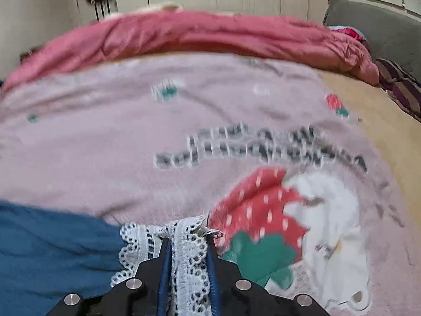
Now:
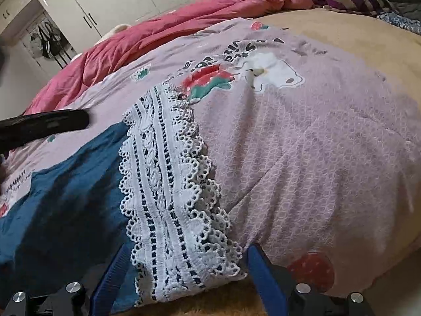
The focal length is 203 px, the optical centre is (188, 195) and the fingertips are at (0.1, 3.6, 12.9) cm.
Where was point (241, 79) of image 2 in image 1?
[311, 270]
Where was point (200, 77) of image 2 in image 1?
[253, 197]
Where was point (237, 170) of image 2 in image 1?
out of view
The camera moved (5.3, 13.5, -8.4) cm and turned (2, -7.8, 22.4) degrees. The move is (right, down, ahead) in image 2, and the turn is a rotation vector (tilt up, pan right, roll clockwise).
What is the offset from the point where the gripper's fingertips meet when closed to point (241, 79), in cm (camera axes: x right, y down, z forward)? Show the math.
Match in image 1: (311, 270)
Lens distortion: too large to triangulate
Depth by eye ≈ 18.1 cm
Right of the camera ≈ 5.5 cm
Down from the camera ≈ -11.9 cm
Offset = (right, down, depth) − fingertips = (5.5, -11.9, 18.1) − (0.1, 3.6, 12.9) = (5.4, -15.5, 5.2) cm
Between the fingers? no
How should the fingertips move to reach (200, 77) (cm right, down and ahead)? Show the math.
Match in image 1: (253, 197)
Lens distortion: too large to triangulate
Depth by eye ≈ 23.2 cm
Right of the camera ≈ 1.5 cm
Down from the camera ≈ -15.3 cm
Offset = (right, down, depth) − fingertips = (1.5, -15.3, 23.2) − (0.1, 3.6, 12.9) = (1.4, -18.9, 10.3) cm
Between the fingers? no
